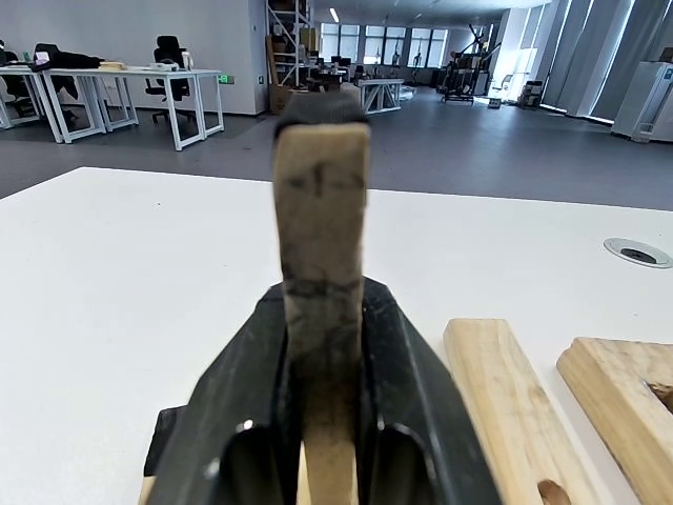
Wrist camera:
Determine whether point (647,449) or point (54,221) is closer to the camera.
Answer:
Point (647,449)
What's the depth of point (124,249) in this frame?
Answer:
About 27.1cm
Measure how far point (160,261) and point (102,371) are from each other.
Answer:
About 10.5cm
